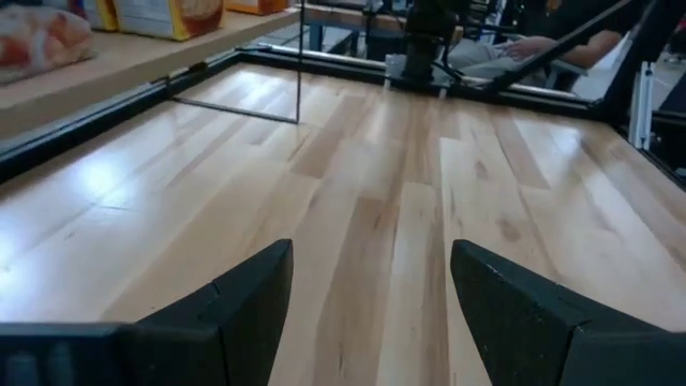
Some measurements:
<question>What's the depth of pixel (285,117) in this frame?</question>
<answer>50.9 cm.</answer>
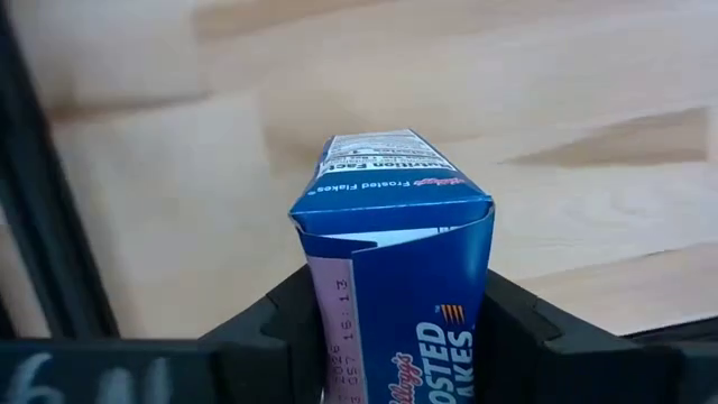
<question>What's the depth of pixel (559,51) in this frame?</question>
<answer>19.6 cm.</answer>
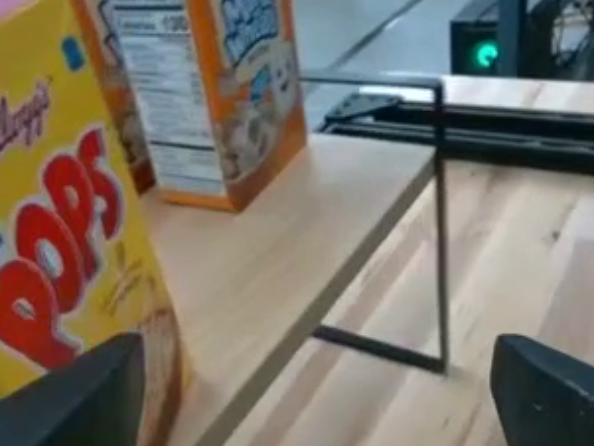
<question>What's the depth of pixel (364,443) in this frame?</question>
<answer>34.5 cm.</answer>
